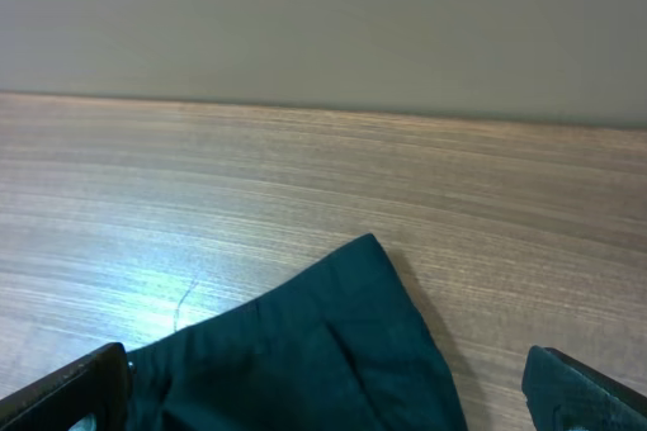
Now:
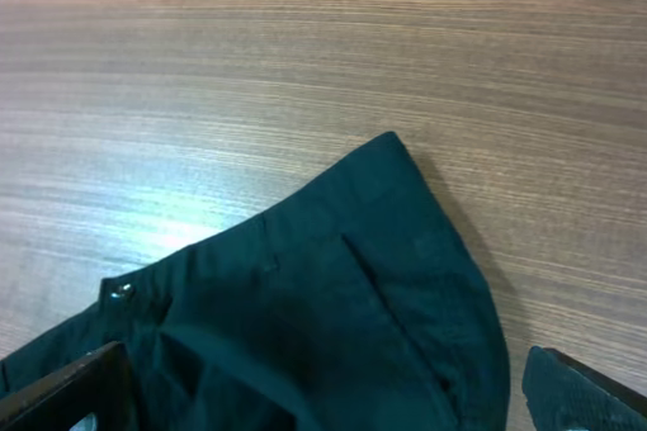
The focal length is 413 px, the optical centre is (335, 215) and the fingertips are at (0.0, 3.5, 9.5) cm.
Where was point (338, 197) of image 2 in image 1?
[324, 287]
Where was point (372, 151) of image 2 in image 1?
[355, 249]
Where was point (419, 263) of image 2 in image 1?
[392, 349]
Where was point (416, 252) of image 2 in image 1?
[390, 340]
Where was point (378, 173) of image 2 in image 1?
[359, 267]
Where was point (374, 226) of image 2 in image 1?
[354, 314]
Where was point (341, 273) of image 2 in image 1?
[325, 357]
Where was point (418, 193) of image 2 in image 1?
[392, 286]
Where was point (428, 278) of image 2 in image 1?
[399, 363]
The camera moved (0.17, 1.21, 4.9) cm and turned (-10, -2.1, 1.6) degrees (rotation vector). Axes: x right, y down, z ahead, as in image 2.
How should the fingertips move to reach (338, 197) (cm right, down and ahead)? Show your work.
Same point in image 1: (324, 287)
Lens distortion: small
Without the rotation = (324, 287) rotated by (10, 2.1, -1.6) degrees = (340, 214)
Parallax in y = 214 − 197 = 17 px
Pixels from centre = 214 − 215 = -1 px
Depth = (focal length × move down − pixels from centre × move ahead) / parallax = (413 × 1.21 − (-1) × 4.9) / 17 = (499.73 − (-4.9)) / 17 = 504.63 / 17 = 29.7 cm
Right of the camera = (x − centre x) × depth / focal length = (338 − 335) × 29.7 / 413 = 0.2 cm
Down from the camera = (y − centre y) × depth / focal length = (197 − 215) × 29.7 / 413 = -1.3 cm
Offset = (right, down, depth) − fingertips = (0.2, -1.3, 29.7) − (0.0, 3.5, 9.5) = (0.2, -4.8, 20.2) cm
If I closed now, would that point be between the fingertips? no
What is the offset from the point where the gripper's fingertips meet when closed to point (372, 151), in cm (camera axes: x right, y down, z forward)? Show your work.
Same point in image 1: (355, 249)
Lens distortion: small
Without the rotation = (355, 249) rotated by (10, 2.1, -1.6) degrees = (370, 176)
Parallax in y = 176 − 151 = 25 px
Pixels from centre = 176 − 215 = -39 px
Depth = (focal length × move down − pixels from centre × move ahead) / parallax = (413 × 1.21 − (-39) × 4.9) / 25 = (499.73 − (-191.1)) / 25 = 690.83 / 25 = 27.6 cm
Right of the camera = (x − centre x) × depth / focal length = (372 − 335) × 27.6 / 413 = 2.5 cm
Down from the camera = (y − centre y) × depth / focal length = (151 − 215) × 27.6 / 413 = -4.3 cm
Offset = (right, down, depth) − fingertips = (2.5, -4.3, 27.6) − (0.0, 3.5, 9.5) = (2.5, -7.8, 18.1) cm
If I closed now, would that point be between the fingertips? no
